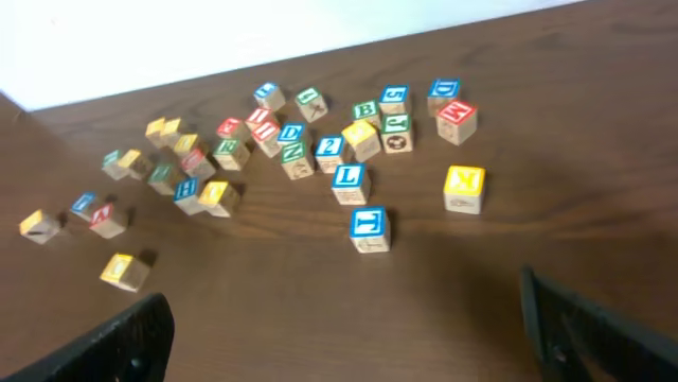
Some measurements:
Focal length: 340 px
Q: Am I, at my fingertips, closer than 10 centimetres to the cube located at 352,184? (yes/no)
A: no
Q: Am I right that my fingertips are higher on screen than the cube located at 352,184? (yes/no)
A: no
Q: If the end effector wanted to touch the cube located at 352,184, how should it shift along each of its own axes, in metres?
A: right: 0.015 metres / down: 0.065 metres / forward: 0.239 metres
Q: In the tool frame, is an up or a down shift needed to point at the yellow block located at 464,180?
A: down
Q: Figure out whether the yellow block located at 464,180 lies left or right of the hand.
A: right
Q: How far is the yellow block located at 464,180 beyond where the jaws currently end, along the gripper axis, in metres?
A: about 0.206 metres
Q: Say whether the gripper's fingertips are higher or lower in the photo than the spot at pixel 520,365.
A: higher
